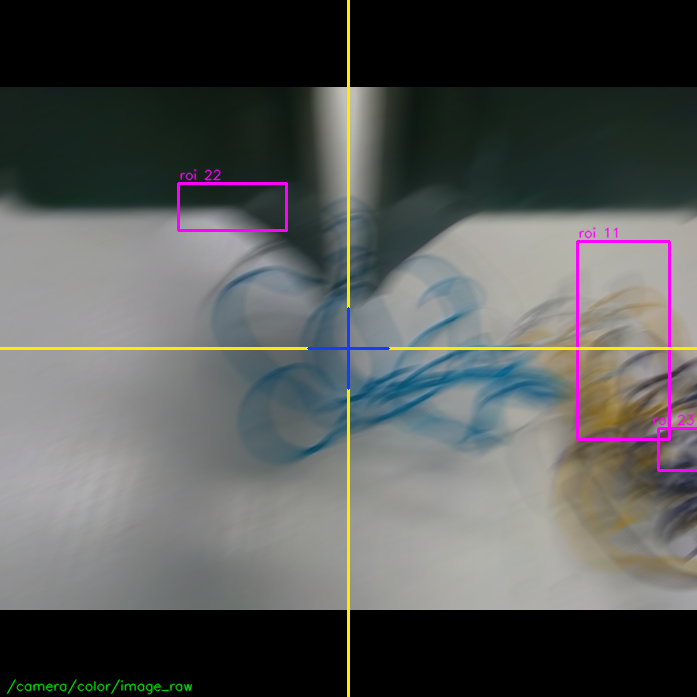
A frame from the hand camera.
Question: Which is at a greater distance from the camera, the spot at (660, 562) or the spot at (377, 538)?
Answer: spot at (660, 562)

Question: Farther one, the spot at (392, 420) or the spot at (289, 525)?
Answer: spot at (392, 420)

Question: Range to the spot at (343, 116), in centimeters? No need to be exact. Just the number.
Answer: 21

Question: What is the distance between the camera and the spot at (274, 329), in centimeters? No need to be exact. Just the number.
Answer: 15

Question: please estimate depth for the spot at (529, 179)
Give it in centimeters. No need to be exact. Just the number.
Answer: 3

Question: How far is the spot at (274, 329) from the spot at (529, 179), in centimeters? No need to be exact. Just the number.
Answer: 13

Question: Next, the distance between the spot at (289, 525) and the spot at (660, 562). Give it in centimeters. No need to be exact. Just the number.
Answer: 15

